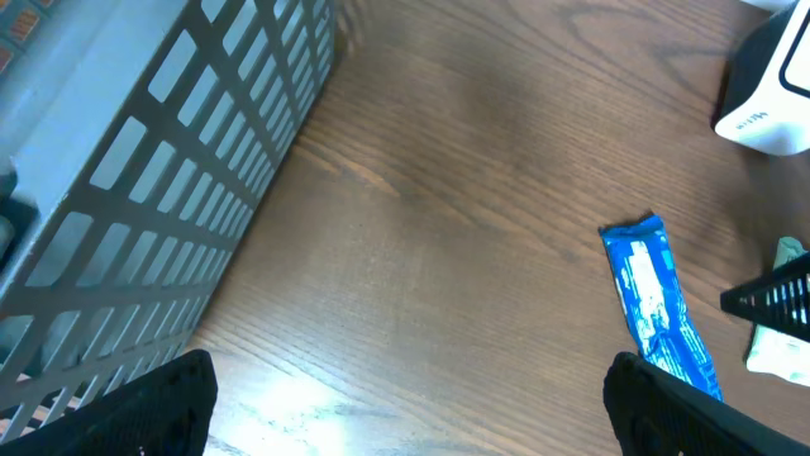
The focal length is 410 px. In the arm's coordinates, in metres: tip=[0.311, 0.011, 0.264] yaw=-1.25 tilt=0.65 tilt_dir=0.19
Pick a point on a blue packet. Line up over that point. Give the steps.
Blue packet: pixel (637, 242)
Going straight down, the gripper lands at: (374, 325)
Gap right in the image: about 0.245 m
Gap up in the image: about 0.077 m
Image right, in the arm's axes = (cos(yaw), sin(yaw)) = (cos(-1.25), sin(-1.25)) = (0.315, -0.949)
Image up, in the arm's axes = (-sin(yaw), cos(yaw)) = (0.949, 0.315)
Move = gap right * image right + gap up * image up = 0.245 * (0.315, -0.949) + 0.077 * (0.949, 0.315) = (0.150, -0.208) m
Target = tip + move = (0.311, 0.011) + (0.150, -0.208) = (0.461, -0.197) m
Length of the move = sqrt(0.150^2 + (-0.208)^2) = 0.256 m
Lined up to begin with (within 0.02 m)? 0.256 >= 0.02, so no
